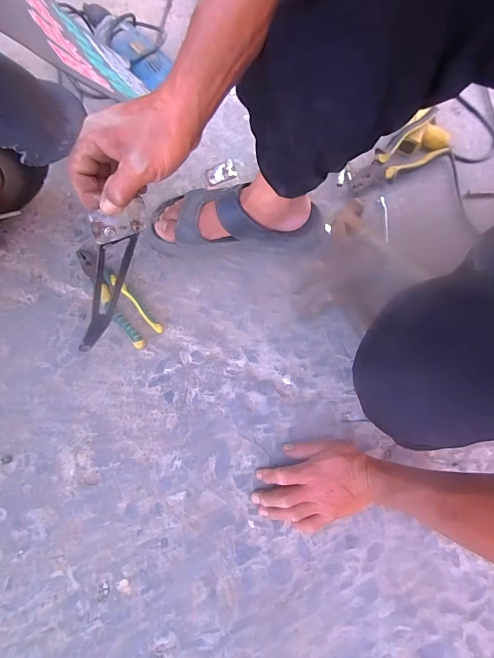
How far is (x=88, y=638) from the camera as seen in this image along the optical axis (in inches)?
19.22

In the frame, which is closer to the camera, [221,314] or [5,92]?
[5,92]

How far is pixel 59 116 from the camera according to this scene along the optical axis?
0.474m

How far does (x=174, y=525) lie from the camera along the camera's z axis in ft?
1.727

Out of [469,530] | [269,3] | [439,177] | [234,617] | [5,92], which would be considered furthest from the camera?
[439,177]

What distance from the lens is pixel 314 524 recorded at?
50.8 cm

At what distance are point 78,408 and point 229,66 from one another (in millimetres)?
490

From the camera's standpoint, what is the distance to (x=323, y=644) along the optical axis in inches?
19.56

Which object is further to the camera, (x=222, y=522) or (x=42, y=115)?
(x=222, y=522)

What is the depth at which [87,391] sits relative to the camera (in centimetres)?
57.4

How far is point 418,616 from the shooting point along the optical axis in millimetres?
507

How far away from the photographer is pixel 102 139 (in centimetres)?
31.9

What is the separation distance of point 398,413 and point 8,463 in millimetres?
541

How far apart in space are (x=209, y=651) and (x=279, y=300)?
0.496 metres

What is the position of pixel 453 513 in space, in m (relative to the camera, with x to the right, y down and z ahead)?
(0.212, 0.189, 0.382)

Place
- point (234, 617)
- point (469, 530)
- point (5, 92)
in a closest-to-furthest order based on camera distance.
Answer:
point (469, 530) < point (5, 92) < point (234, 617)

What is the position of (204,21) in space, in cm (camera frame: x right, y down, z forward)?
(-3.2, -23.1, 27.9)

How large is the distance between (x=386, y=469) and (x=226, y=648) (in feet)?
1.038

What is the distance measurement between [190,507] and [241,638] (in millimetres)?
177

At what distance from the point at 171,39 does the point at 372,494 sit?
0.909 metres

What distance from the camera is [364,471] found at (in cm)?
49.7

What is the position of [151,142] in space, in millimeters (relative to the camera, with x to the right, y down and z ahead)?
(-79, -154, 308)
